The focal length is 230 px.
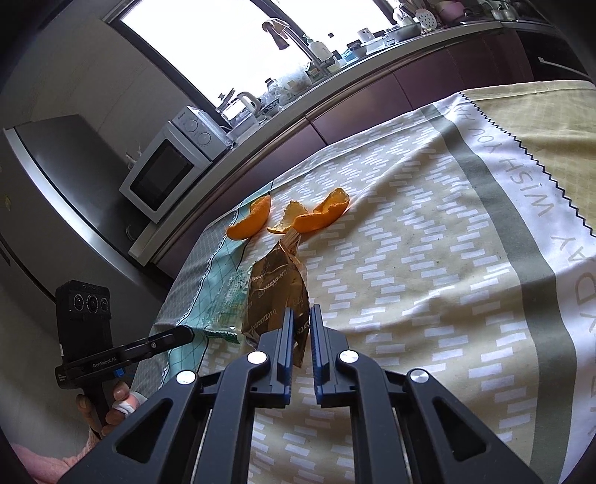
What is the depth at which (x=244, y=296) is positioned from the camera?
0.771 feet

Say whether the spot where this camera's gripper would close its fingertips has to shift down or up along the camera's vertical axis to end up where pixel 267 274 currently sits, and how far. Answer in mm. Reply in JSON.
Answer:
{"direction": "up", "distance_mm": 26}

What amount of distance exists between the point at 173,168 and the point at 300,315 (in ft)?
2.889

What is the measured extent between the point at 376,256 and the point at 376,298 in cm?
3.6

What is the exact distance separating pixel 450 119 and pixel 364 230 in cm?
18.5

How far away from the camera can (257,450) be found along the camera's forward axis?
110 mm

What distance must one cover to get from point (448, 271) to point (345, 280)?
0.249ft

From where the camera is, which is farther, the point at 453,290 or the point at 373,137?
the point at 373,137

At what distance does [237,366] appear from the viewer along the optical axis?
0.242 feet

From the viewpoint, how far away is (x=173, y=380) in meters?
0.061

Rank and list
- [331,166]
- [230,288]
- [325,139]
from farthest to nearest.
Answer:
[325,139] → [331,166] → [230,288]

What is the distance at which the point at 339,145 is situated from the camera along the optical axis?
0.317 meters

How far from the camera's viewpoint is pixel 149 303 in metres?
0.715

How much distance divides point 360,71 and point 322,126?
0.757 ft

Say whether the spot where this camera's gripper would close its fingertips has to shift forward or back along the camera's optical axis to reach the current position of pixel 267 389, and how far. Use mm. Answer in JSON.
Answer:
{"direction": "back", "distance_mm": 63}

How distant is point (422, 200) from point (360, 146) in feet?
0.528

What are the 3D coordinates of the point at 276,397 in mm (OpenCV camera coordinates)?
(-8, 46, 65)

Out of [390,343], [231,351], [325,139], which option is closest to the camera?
[390,343]

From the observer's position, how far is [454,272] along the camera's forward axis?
0.370 ft

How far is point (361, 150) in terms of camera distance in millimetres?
279

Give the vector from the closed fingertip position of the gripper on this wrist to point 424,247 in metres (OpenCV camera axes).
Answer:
(0.083, -0.044, 0.009)

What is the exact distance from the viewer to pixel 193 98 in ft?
2.980

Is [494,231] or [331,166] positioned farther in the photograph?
[331,166]

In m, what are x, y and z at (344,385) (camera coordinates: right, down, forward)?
(0.015, 0.042, 0.067)

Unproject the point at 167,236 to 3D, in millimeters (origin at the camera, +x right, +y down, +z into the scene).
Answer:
(-452, -73, 690)

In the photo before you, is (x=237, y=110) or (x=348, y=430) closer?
(x=348, y=430)

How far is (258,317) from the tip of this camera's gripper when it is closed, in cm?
2.7
